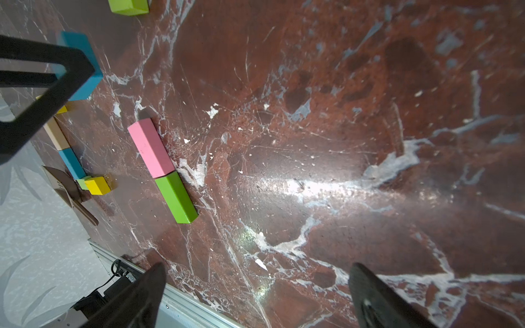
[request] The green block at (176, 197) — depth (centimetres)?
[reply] ~21.4 cm
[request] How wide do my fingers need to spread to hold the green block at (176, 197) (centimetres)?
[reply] ~3.0 cm
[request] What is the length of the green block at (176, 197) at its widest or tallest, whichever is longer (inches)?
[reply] ~2.4 in
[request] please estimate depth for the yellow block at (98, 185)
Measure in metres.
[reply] ~0.339 m
